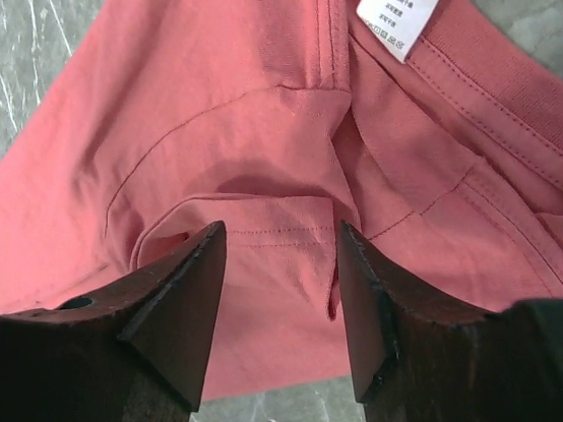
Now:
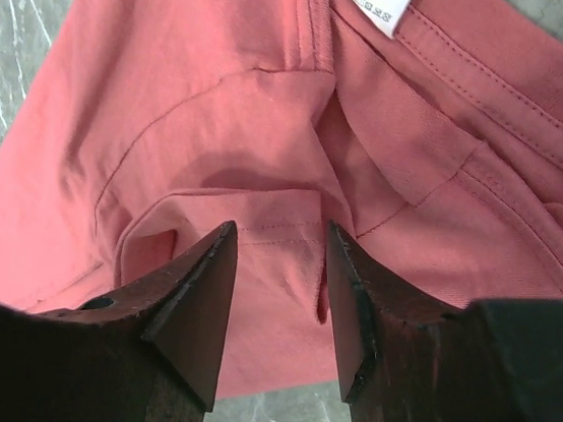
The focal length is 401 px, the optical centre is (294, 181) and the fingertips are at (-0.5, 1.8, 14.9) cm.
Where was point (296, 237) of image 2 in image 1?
[310, 240]
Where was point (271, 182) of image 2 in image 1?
[286, 189]
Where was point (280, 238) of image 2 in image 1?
[296, 240]
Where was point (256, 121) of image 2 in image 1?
[276, 133]
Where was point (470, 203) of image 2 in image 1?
[469, 212]
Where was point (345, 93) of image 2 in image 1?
[359, 109]
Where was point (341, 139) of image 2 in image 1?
[353, 151]
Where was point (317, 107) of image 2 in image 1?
[334, 122]
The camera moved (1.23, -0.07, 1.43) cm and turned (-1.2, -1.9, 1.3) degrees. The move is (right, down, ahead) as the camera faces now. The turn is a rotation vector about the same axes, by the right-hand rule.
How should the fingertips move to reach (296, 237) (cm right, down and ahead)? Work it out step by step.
Match in image 1: (310, 240)
Lens distortion: small
With the camera's turn undone = (310, 240) rotated by (1.2, 1.9, -1.3) degrees = (325, 231)
Disparity in x = 325 - 296 = 29 px
Pixels from centre = 325 - 294 = 31 px
Depth = (focal length · move right - pixels from centre · move ahead) / disparity = (401 · 1.23 - 31 · 1.43) / 29 = (493.23 - 44.33) / 29 = 448.9 / 29 = 15.5 cm
Right of the camera = (x - centre x) · depth / focal length = (296 - 294) · 15.5 / 401 = 0.1 cm
Down from the camera = (y - centre y) · depth / focal length = (237 - 181) · 15.5 / 401 = 2.2 cm
Offset = (right, down, depth) - fingertips = (0.1, 2.2, 15.5) - (-0.5, 1.8, 14.9) = (0.6, 0.4, 0.6) cm
Between the fingers? yes
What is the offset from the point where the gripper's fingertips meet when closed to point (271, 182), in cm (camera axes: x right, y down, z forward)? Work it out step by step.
Match in image 1: (286, 189)
Lens distortion: small
With the camera's turn undone = (286, 189) rotated by (1.2, 1.9, -1.3) degrees = (299, 181)
Disparity in x = 299 - 271 = 28 px
Pixels from centre = 299 - 294 = 5 px
Depth = (focal length · move right - pixels from centre · move ahead) / disparity = (401 · 1.23 - 5 · 1.43) / 28 = (493.23 - 7.15) / 28 = 486.08 / 28 = 17.4 cm
Right of the camera = (x - centre x) · depth / focal length = (271 - 294) · 17.4 / 401 = -1.0 cm
Down from the camera = (y - centre y) · depth / focal length = (182 - 181) · 17.4 / 401 = 0.0 cm
Offset = (right, down, depth) - fingertips = (-1.0, 0.0, 17.4) - (-0.5, 1.8, 14.9) = (-0.5, -1.8, 2.5) cm
Between the fingers? no
